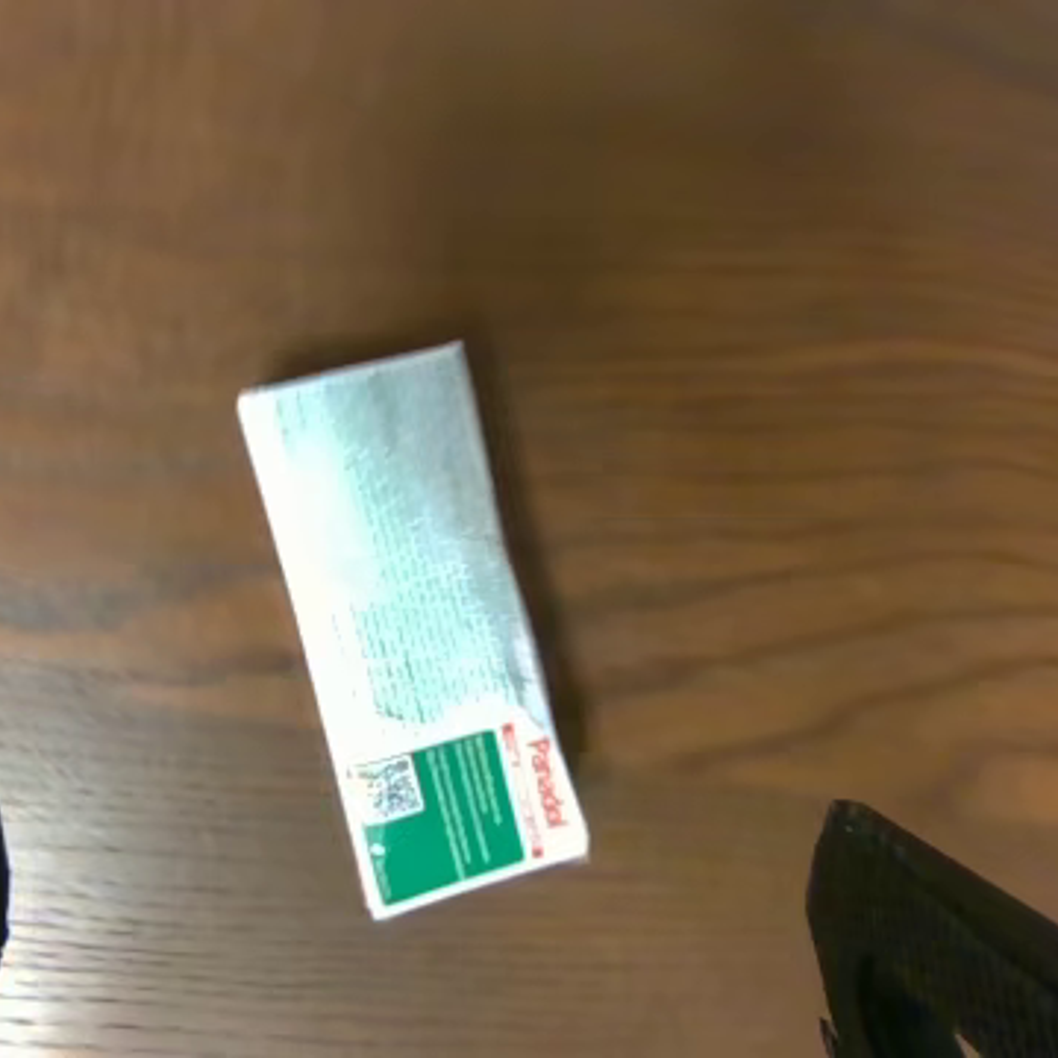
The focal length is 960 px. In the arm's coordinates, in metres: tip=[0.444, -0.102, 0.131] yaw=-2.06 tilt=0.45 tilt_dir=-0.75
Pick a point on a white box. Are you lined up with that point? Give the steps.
White box: at (412, 624)
Going straight down, the gripper lands at: (341, 689)
Offset right in the picture ≈ 0.016 m
Offset up in the picture ≈ 0.015 m
Picture right, in the arm's axes = (cos(yaw), sin(yaw)) = (cos(-2.06), sin(-2.06)) = (-0.470, -0.883)
Picture up, in the arm's axes = (-sin(yaw), cos(yaw)) = (0.883, -0.470)
Move = offset right · picture right + offset up · picture up = 0.016 · (-0.470, -0.883) + 0.015 · (0.883, -0.470) = (0.006, -0.021) m
Target = tip + move = (0.444, -0.102) + (0.006, -0.021) = (0.450, -0.123) m
Distance to move = √(0.006² + (-0.021)²) = 0.022 m
Lined up (within 0.02 m)? 0.022 ≥ 0.02, so no
